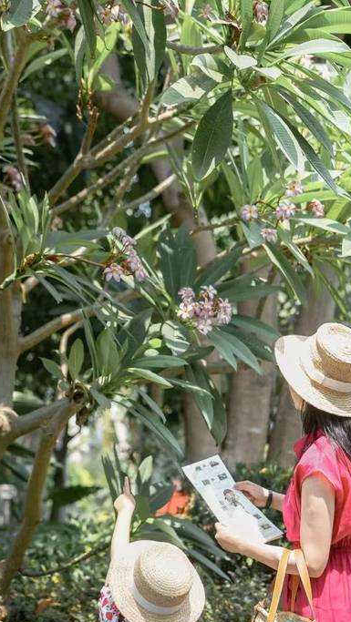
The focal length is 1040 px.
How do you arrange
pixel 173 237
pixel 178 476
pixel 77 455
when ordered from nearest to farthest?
pixel 173 237 → pixel 178 476 → pixel 77 455

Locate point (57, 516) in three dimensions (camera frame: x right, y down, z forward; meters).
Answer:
(-0.74, 1.30, 6.53)

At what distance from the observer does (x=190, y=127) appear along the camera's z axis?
3593mm

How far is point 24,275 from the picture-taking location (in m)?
3.18

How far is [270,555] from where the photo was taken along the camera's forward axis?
2.40 meters

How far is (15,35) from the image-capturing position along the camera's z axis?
12.6 ft

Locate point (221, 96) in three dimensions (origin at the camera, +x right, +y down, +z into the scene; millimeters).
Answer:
(120, -562, 2761)

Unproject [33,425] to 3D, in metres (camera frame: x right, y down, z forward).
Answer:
(-0.50, 0.40, 3.64)

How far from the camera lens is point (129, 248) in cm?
319

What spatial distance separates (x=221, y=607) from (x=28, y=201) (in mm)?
1984

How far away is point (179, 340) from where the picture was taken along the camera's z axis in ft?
11.2

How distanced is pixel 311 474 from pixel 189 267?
1.39m

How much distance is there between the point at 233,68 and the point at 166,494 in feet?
5.54

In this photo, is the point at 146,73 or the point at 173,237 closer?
the point at 146,73

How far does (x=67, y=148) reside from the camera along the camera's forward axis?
21.8ft

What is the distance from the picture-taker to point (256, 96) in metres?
2.73

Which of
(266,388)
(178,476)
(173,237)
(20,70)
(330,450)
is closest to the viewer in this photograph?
(330,450)

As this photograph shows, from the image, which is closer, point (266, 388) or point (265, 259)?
point (265, 259)

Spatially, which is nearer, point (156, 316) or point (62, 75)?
point (156, 316)

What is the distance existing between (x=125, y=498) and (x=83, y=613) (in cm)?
159

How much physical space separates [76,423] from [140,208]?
3.86 ft

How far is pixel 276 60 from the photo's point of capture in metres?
2.61

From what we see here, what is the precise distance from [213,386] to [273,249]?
561mm
